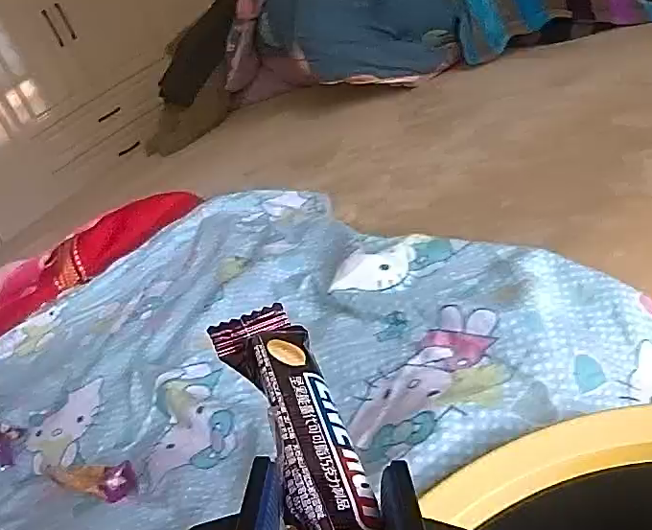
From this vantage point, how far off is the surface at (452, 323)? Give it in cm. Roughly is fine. 36 centimeters
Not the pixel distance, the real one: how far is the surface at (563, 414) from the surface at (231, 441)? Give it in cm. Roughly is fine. 21 centimeters
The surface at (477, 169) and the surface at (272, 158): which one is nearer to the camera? the surface at (477, 169)
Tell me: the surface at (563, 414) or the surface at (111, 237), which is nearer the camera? the surface at (563, 414)
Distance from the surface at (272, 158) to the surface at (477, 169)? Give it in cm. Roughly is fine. 52 centimeters
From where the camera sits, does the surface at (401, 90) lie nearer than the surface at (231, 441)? no
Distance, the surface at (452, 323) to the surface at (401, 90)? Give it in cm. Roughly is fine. 84 centimeters
